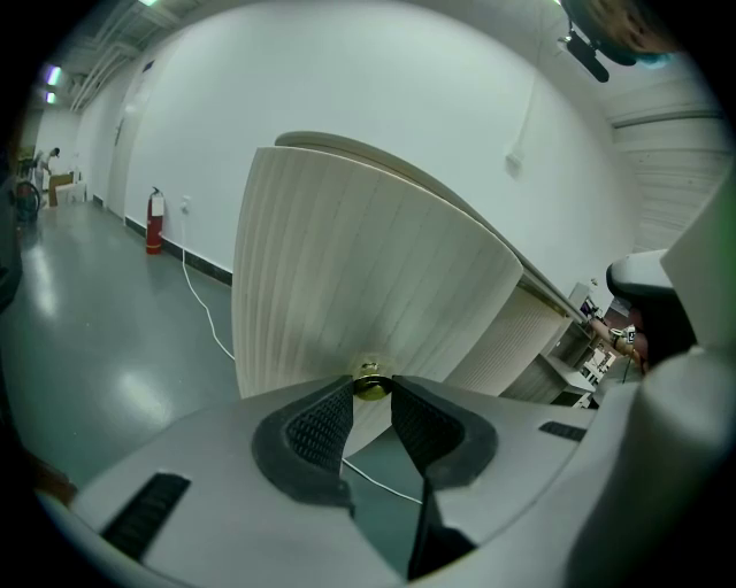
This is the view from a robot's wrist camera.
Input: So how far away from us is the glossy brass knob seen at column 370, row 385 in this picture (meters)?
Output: Roughly 0.097 meters from the viewpoint.
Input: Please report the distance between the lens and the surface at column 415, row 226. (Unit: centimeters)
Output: About 8.7 centimeters.
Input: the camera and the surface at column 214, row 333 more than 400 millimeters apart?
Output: Yes.
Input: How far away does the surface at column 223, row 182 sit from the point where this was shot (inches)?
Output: Maybe 26.7 inches.
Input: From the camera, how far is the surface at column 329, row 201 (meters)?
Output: It's roughly 0.085 meters from the lens.
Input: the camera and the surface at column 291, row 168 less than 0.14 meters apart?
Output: Yes.
